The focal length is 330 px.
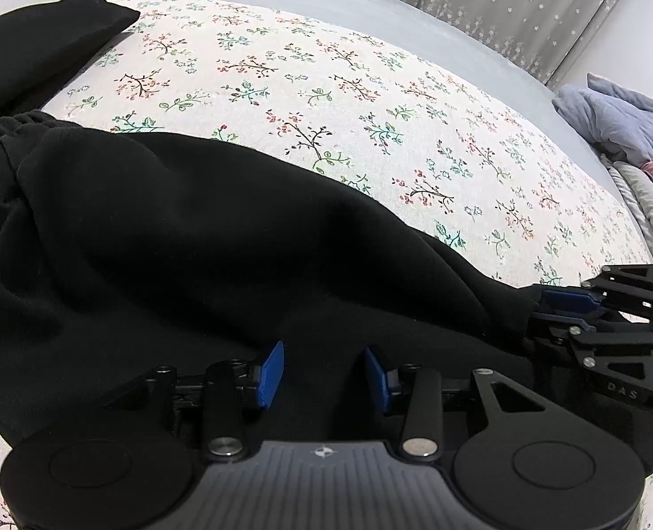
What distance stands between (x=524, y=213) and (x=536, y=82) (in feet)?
3.696

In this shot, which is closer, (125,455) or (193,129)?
(125,455)

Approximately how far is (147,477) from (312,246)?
10.5 cm

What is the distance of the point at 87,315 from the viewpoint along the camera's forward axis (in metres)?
0.114

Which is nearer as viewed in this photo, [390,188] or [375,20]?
[390,188]

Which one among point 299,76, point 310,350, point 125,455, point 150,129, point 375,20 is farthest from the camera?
point 375,20

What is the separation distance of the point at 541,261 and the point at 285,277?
256mm

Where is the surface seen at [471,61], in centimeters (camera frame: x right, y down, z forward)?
(35.6, -50.3, 63.4)

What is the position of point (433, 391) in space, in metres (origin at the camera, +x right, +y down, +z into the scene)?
(0.029, 0.034, 0.082)

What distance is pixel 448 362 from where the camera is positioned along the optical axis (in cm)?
15.4

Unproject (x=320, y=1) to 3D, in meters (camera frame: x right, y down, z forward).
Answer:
(-0.012, -0.546, 0.515)

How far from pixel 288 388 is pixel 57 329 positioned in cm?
10.7

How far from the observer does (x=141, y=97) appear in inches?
8.65

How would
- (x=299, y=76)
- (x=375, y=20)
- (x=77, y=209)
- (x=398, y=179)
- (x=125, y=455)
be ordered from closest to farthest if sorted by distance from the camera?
(x=125, y=455) → (x=77, y=209) → (x=398, y=179) → (x=299, y=76) → (x=375, y=20)

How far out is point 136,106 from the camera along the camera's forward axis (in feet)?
0.697

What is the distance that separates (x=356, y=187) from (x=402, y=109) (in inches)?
6.04

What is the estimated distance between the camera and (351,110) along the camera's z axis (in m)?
0.285

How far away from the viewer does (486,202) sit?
0.917ft

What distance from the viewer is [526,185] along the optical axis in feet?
1.090

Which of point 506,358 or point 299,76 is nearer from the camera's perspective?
point 506,358

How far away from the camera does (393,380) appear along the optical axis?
10.0cm

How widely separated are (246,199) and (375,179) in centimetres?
14.3

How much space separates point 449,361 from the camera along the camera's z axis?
0.507 ft
